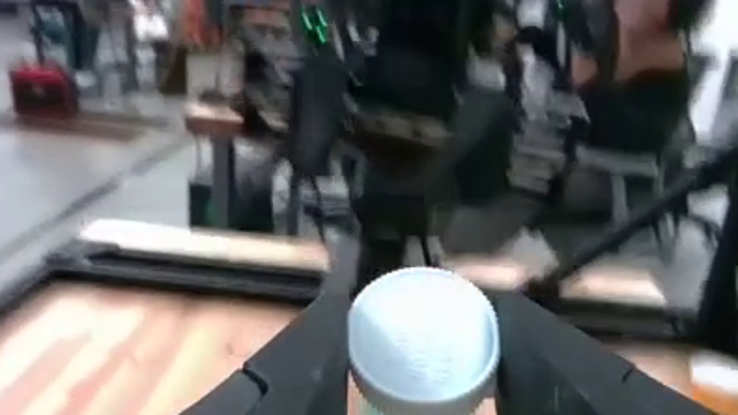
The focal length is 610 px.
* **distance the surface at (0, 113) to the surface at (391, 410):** 6.0 meters
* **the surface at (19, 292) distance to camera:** 0.6 meters
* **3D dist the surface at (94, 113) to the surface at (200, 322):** 5.3 meters
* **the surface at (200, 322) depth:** 0.6 meters
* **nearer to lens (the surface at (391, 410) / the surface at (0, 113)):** The surface at (391, 410)
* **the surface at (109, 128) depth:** 5.0 meters
